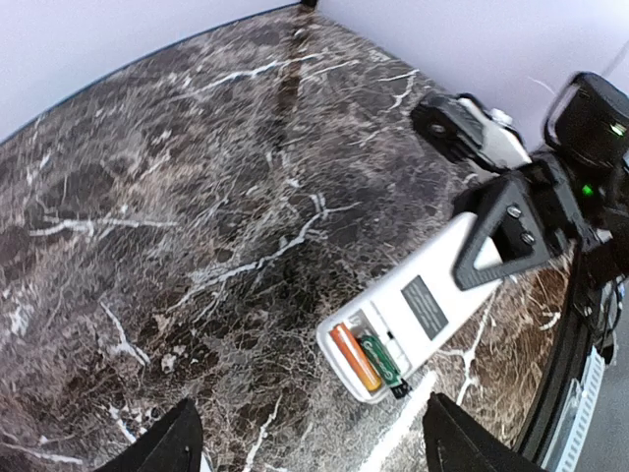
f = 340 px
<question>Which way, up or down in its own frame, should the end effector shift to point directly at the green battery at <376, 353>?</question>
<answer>Down.</answer>
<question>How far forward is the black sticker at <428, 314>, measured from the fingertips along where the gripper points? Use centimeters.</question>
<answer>Approx. 8 centimeters.</answer>
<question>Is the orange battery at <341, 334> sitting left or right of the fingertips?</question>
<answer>Right.</answer>
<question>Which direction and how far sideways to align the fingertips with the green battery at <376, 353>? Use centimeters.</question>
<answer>Right: 3 centimeters.</answer>
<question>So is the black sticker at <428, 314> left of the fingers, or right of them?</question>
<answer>Right.</answer>
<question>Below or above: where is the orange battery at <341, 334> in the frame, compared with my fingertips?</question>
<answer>Above.</answer>
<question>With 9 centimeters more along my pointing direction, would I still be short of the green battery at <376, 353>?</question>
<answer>No.</answer>
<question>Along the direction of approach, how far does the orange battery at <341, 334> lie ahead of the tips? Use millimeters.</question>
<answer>Approx. 69 millimeters.</answer>
